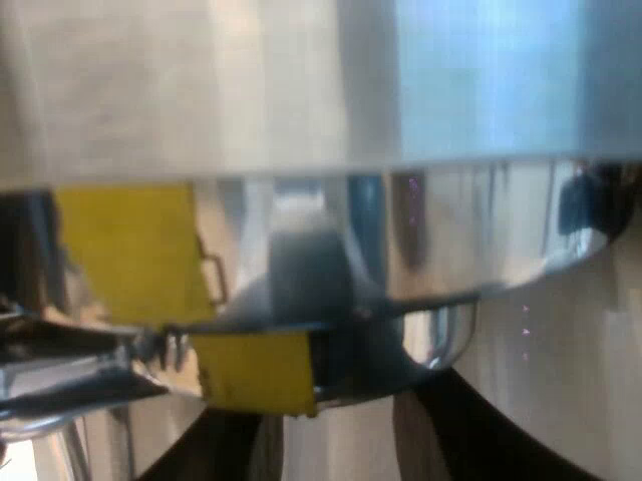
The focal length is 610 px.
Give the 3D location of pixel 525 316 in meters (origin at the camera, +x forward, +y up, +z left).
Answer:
(0.157, -0.016, -0.050)

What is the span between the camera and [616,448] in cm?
15.9

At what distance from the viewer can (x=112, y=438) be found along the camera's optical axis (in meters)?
0.18

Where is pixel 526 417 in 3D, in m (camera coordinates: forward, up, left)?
(0.163, -0.044, -0.052)

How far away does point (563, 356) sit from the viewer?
15.8cm

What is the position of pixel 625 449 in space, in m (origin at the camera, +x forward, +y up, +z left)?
(0.159, -0.051, -0.076)

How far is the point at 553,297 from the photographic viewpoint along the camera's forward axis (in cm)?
15.4

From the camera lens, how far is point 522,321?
6.20 inches

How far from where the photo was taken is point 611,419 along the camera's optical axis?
0.521ft

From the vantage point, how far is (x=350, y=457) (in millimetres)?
172

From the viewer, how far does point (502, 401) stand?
16.3cm

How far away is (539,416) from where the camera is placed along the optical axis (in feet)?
0.53
